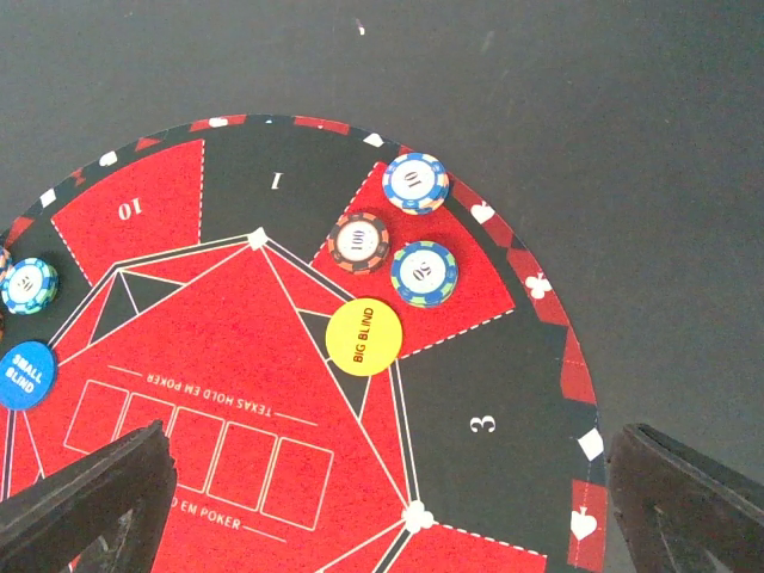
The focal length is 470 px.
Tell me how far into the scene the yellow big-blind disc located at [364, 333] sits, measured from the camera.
29 cm.
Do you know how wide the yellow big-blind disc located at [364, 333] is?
5 cm.
